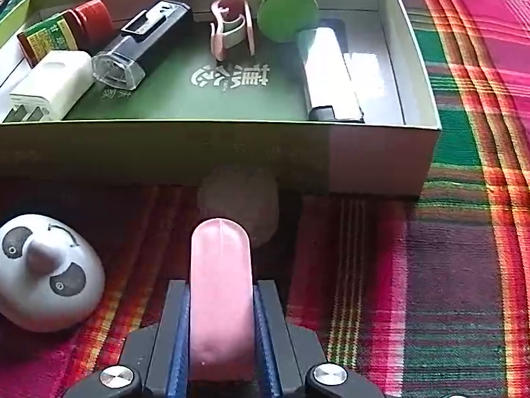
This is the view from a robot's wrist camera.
Give the depth of the rounded pink plastic clip at column 220, row 298 relative to the camera. Answer: about 110 millimeters
Ignore everything else; how wide is the rounded pink plastic clip at column 220, row 298? Answer: about 17 millimeters
